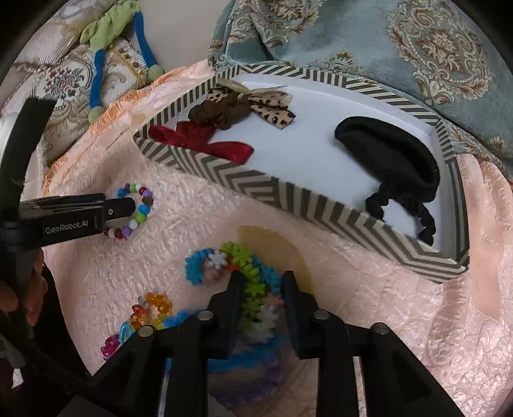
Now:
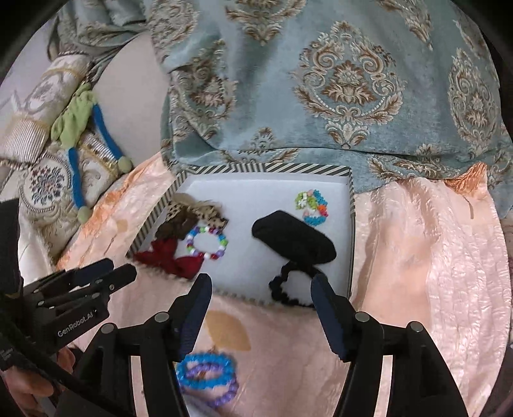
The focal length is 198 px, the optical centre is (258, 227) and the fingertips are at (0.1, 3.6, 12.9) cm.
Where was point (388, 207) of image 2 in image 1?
[471, 174]
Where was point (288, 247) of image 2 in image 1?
[390, 161]
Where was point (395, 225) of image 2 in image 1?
[476, 195]
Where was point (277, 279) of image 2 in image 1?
[375, 197]
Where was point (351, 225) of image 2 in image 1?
[450, 170]
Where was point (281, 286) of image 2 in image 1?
[382, 209]
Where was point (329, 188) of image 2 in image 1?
[411, 130]
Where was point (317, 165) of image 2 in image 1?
[406, 101]
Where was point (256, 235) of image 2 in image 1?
[341, 137]
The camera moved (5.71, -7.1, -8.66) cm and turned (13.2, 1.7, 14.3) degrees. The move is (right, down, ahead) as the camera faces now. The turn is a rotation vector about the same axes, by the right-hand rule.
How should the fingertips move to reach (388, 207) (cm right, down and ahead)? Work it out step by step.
Same point in image 1: (471, 174)
Lens distortion: too large to triangulate
Estimated depth ≈ 24.3 cm
Right of the camera ≈ 18.9 cm
Down from the camera ≈ -2.9 cm
From the fingertips = (right, down, depth) − fingertips = (18.9, -2.9, 24.3) − (0.1, 3.6, 12.9) = (18.8, -6.5, 11.4) cm
Between the fingers? no
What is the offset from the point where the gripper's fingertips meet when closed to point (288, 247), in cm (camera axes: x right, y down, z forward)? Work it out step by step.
Same point in image 1: (390, 161)
Lens distortion: too large to triangulate
Estimated depth ≈ 23.4 cm
Right of the camera = (x − centre x) × depth ÷ focal length = (288 − 258) × 23.4 ÷ 198 = 3.5 cm
Down from the camera = (y − centre y) × depth ÷ focal length = (247 − 227) × 23.4 ÷ 198 = 2.4 cm
From the fingertips = (right, down, depth) − fingertips = (3.5, 2.4, 23.4) − (0.1, 3.6, 12.9) = (3.4, -1.2, 10.5) cm
Between the fingers? no
